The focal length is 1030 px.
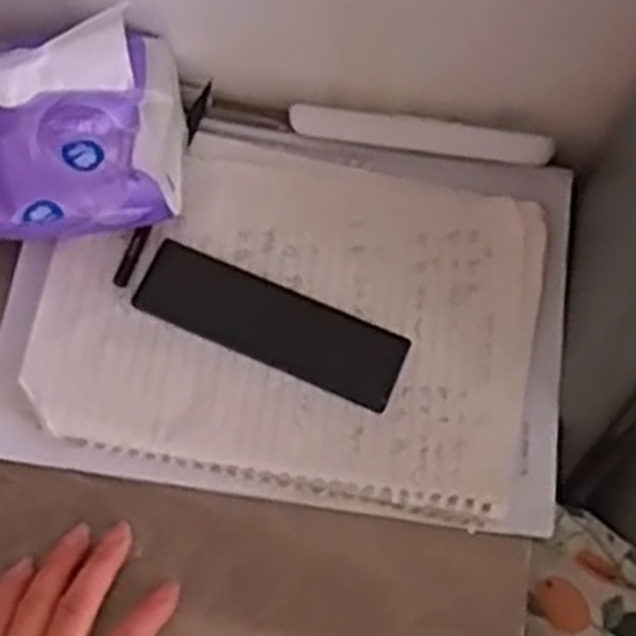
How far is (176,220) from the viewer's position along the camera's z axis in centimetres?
53.9

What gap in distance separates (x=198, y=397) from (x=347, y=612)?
12.8cm

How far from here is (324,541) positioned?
0.513 metres

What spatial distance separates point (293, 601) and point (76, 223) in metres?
0.218

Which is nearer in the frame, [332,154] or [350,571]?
[350,571]

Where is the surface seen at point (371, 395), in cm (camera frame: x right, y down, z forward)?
(2.7, 3.9, 52.1)

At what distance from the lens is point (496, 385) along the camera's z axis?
529 mm

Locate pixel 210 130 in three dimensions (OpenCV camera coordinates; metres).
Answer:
(-0.059, -0.103, 0.566)

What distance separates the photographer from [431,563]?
1.680ft

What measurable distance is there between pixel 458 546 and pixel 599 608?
0.098 metres

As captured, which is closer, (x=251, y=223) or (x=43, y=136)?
(x=43, y=136)

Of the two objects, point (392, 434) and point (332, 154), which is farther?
point (332, 154)

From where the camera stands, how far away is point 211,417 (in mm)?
514

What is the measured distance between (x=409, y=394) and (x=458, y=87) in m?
0.167

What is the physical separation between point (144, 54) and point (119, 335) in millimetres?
143

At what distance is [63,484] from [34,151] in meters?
0.163

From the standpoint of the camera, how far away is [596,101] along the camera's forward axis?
21.70 inches

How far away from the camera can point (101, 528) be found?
1.654 ft

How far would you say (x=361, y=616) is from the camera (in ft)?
1.643

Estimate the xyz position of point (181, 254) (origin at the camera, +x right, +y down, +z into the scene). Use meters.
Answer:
(-0.071, -0.033, 0.538)

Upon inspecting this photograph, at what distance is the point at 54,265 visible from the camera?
1.750 feet
